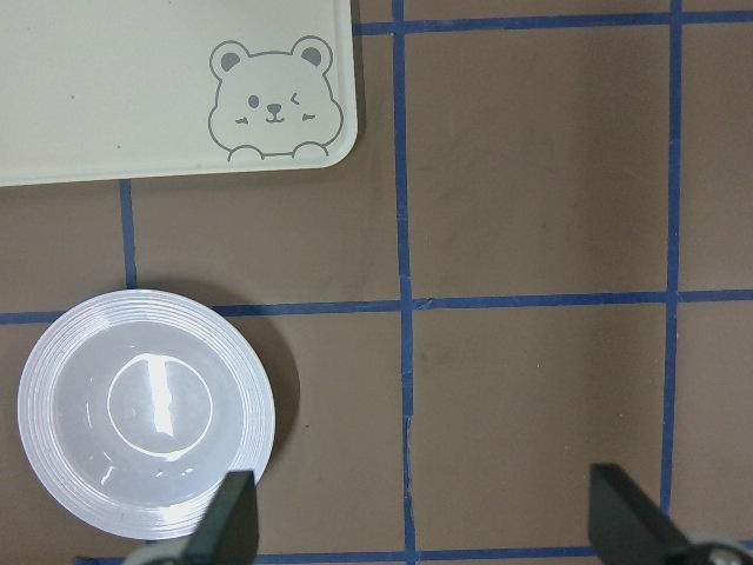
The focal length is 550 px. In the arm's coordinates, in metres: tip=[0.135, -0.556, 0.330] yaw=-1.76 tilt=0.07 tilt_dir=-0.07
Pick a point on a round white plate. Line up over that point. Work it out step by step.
Round white plate: pixel (145, 394)
Going straight down, the gripper lands at: (397, 331)
Error right in the picture ~ -0.230 m
Error up in the picture ~ -0.052 m
Picture right, in the arm's axes = (cos(yaw), sin(yaw)) = (cos(-1.76), sin(-1.76)) = (-0.188, -0.982)
Picture up, in the arm's axes = (-sin(yaw), cos(yaw)) = (0.982, -0.188)
Move = error right * picture right + error up * picture up = -0.230 * (-0.188, -0.982) + (-0.052) * (0.982, -0.188) = (-0.008, 0.236) m
Target = tip + move = (0.135, -0.556) + (-0.008, 0.236) = (0.127, -0.320) m
Distance to move = sqrt((-0.008)**2 + 0.236**2) = 0.236 m
Lined up before moving (within 0.02 m)? 0.236 >= 0.02, so no
